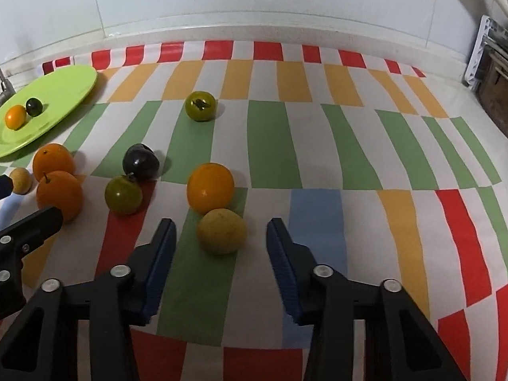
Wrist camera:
If you pan a magnifier upward starting at the photo's bottom edge, which of the green tomato at pixel 200,104 or the yellow fruit at pixel 220,230 does it pass over first?
=> the yellow fruit
If the striped cloth at pixel 353,147 were slid sideways to the farther side edge of the photo, which edge would it reach, right or left?
=> left
Does the yellow fruit at pixel 220,230 fail to be nearer the lens than the green tomato at pixel 200,104?
=> no
